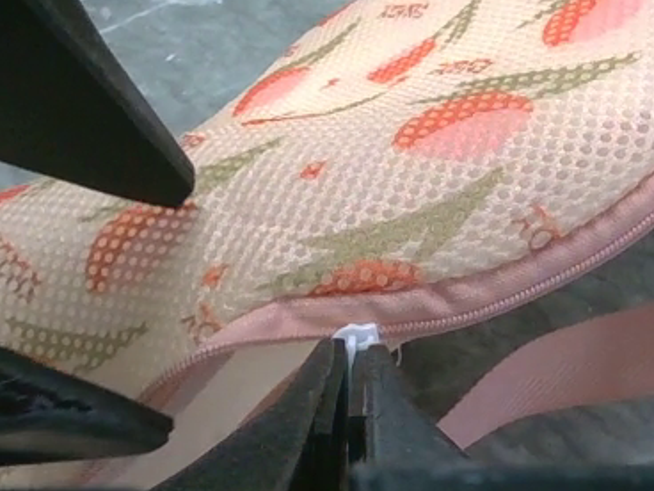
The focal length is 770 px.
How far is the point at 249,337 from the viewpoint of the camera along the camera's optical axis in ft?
0.515

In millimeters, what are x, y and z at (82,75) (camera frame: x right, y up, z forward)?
(-42, 29, 136)

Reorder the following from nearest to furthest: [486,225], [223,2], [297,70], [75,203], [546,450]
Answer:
[486,225] → [75,203] → [546,450] → [297,70] → [223,2]

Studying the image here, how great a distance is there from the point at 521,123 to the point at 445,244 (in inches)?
1.27

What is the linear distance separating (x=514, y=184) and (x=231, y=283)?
6.1cm

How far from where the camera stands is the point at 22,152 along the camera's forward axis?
0.506 ft

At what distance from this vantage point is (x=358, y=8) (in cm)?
26.7

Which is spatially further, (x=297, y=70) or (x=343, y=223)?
(x=297, y=70)

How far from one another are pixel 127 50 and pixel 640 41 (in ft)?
0.806

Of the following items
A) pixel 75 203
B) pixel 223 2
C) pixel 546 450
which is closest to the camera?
pixel 75 203

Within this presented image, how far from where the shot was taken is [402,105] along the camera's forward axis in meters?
0.183

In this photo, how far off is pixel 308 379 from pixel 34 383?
3.9cm

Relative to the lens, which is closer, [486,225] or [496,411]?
[486,225]

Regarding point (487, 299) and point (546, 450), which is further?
point (546, 450)

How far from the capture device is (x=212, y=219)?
17.2 cm

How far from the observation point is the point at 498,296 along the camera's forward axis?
0.498ft

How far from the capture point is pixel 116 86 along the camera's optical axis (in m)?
0.142

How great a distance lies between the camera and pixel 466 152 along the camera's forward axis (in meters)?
0.161

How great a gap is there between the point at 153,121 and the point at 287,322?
4.7 centimetres

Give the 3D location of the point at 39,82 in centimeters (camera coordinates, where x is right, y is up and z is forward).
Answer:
(-4.9, 2.8, 13.8)

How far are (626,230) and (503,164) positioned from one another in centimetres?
2.8

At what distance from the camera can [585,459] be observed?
206mm

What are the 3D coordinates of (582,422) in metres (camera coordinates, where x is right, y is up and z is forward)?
(0.072, -0.050, 0.212)
